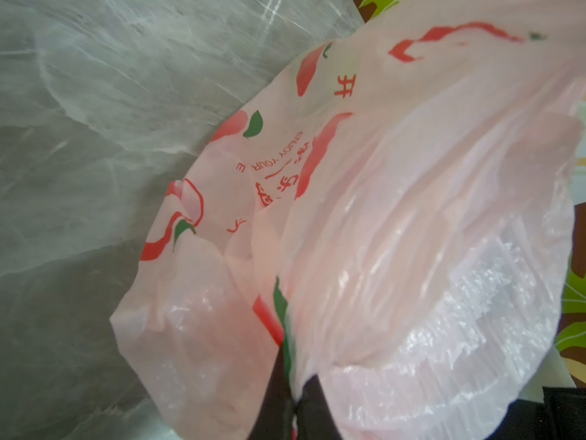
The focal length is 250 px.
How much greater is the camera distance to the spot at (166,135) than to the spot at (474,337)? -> 8.4 cm.
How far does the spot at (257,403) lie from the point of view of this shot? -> 9.3 cm.
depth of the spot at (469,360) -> 10.3 cm.
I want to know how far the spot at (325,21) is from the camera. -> 36.6 cm.
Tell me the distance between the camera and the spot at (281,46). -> 29.3 cm.
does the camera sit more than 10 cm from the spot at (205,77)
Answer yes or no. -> Yes.
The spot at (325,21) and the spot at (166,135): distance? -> 31.7 cm.
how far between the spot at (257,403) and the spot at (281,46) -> 32.7 cm.
